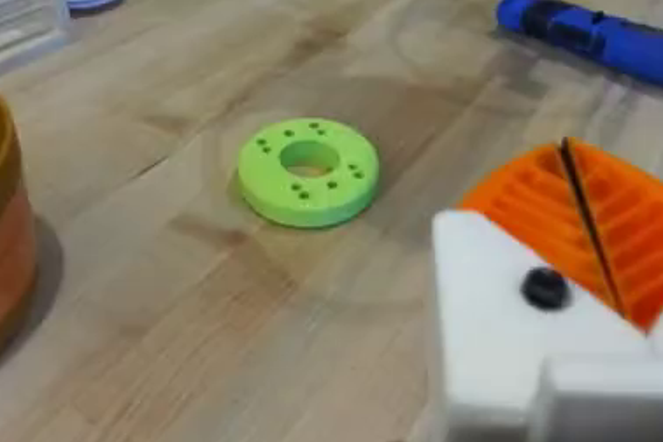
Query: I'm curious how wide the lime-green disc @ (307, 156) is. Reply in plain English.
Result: 8.5 cm
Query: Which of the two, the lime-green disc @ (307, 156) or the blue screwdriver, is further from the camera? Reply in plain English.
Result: I'd go with the blue screwdriver.
